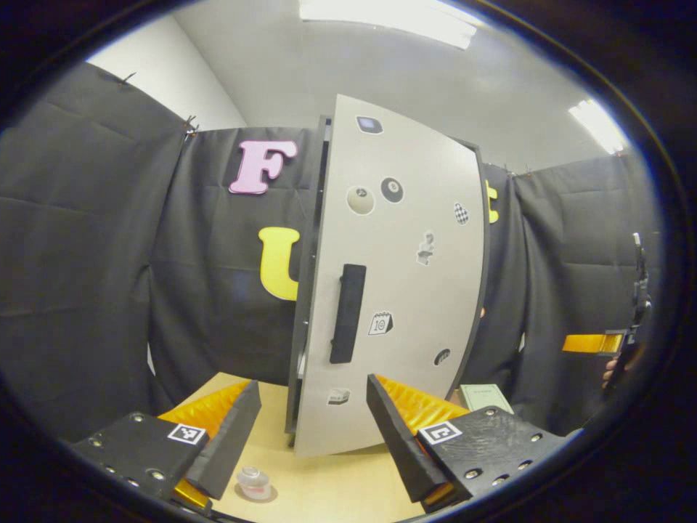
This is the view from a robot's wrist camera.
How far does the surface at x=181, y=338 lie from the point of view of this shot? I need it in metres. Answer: 0.77 m
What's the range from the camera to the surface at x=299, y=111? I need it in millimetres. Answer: 2079 mm
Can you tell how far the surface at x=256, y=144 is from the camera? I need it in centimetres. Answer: 92 cm
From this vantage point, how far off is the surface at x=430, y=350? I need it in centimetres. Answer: 41 cm
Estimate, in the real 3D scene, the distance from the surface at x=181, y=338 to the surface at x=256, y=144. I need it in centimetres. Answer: 109 cm
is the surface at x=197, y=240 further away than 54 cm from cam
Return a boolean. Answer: true
